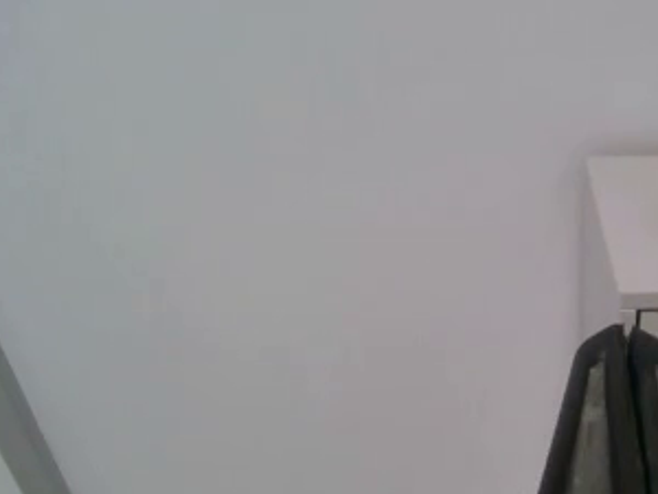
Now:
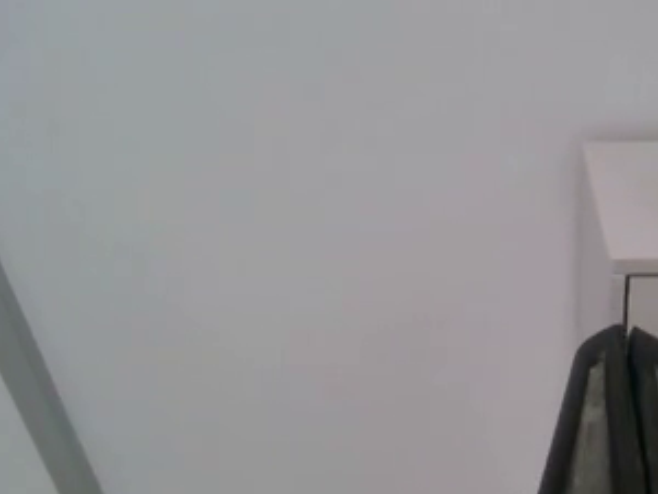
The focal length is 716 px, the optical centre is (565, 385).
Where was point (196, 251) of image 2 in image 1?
[177, 271]
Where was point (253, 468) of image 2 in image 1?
out of view
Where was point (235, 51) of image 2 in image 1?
[216, 60]
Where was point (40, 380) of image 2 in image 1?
[15, 406]
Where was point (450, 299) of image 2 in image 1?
[446, 321]
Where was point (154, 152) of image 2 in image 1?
[131, 167]
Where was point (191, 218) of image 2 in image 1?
[172, 236]
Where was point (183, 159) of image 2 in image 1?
[162, 174]
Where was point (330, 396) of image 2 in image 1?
[320, 421]
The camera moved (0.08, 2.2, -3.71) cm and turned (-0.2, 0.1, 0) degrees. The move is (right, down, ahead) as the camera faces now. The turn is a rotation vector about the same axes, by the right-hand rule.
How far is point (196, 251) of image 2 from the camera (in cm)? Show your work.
Match in image 1: (177, 271)
Lens distortion: small
With the camera's turn undone = (177, 271) rotated by (0.2, -0.1, 0) degrees = (175, 268)
Disparity in x = 175 − 196 = -21 px
Pixels from centre = 175 − 565 = -390 px
Depth = (focal length × move right − pixels from centre × move ahead) / disparity = (716 × 0.08 − (-390) × (-3.71)) / (-21) = (57.28 − 1446.9) / (-21) = -1389.62 / (-21) = 66.2 cm
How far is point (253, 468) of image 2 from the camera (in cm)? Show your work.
Match in image 1: out of view, so can't triangulate
Depth by eye ≈ 77.5 cm
